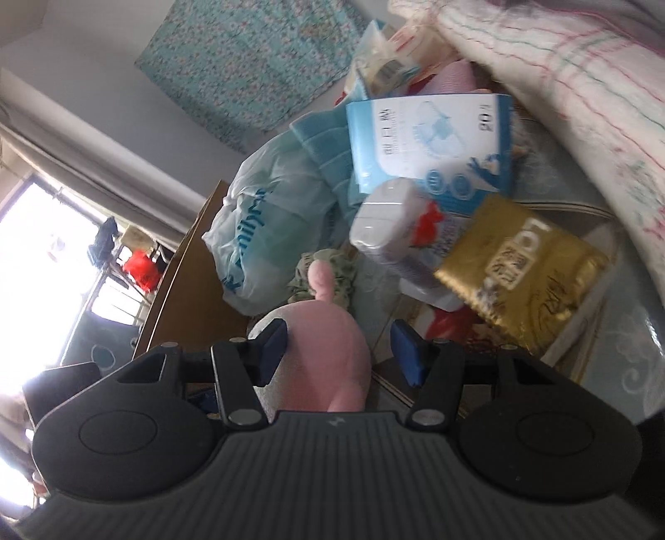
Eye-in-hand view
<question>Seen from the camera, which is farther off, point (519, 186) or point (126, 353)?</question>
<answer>point (126, 353)</answer>
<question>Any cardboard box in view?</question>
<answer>yes</answer>
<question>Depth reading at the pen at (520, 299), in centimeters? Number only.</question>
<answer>not in the image</answer>
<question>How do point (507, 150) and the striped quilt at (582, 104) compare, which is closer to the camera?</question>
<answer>striped quilt at (582, 104)</answer>
